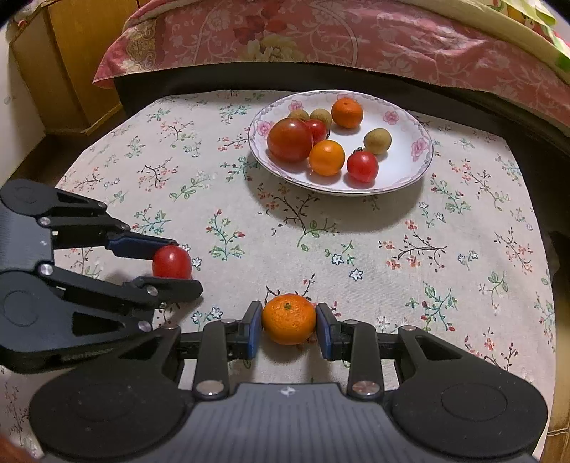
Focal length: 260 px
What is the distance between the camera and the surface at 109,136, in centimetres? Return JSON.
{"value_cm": 36.5}
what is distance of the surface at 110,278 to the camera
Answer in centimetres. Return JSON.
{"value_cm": 20.0}
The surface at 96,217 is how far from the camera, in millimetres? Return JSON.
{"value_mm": 153}
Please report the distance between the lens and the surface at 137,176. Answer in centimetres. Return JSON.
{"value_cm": 27.1}
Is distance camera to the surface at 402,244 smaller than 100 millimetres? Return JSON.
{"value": false}
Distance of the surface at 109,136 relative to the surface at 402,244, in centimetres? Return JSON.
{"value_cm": 48.1}
